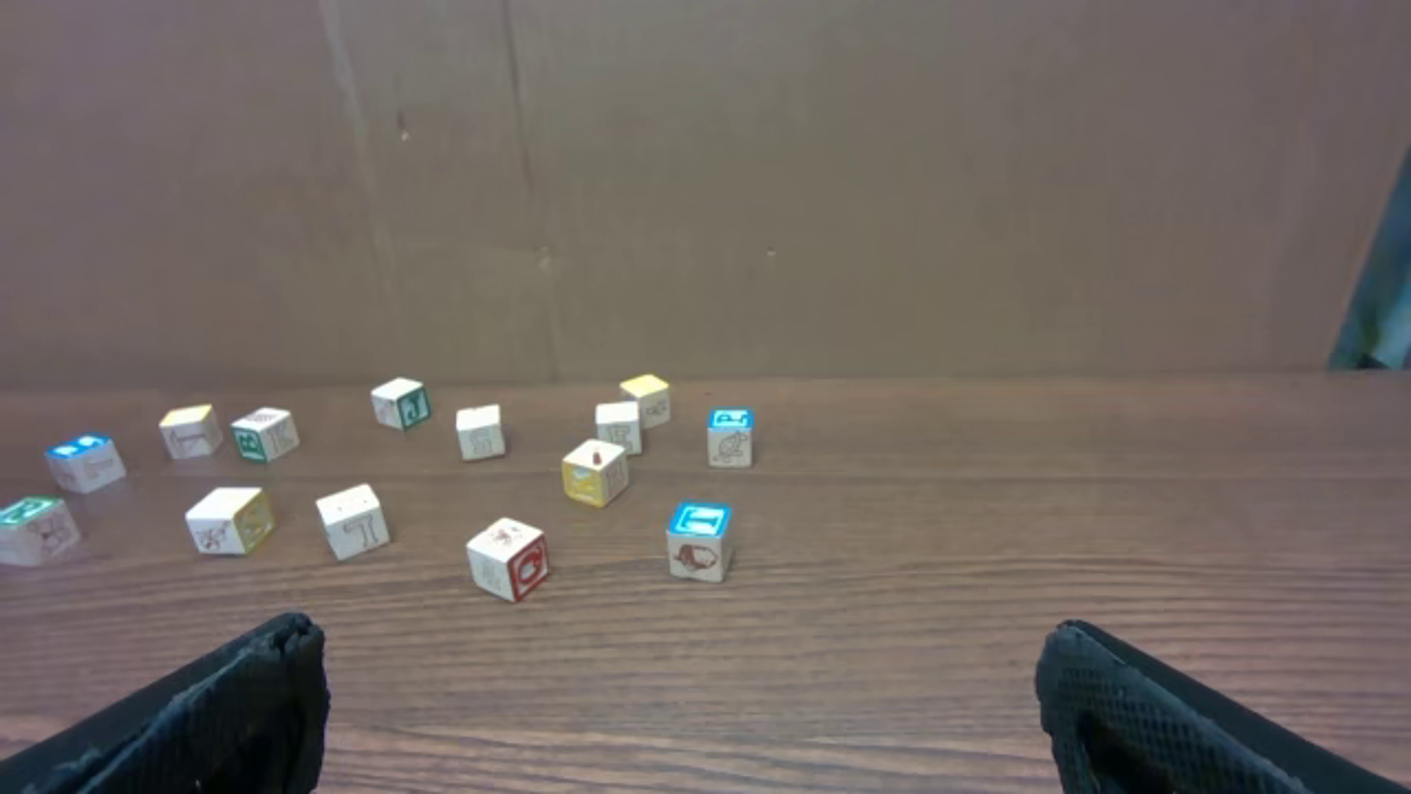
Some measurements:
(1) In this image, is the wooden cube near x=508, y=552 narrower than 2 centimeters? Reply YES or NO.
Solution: NO.
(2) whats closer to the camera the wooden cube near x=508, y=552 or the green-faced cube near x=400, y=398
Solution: The wooden cube.
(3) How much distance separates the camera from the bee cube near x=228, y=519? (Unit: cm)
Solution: Roughly 42.0 centimeters.
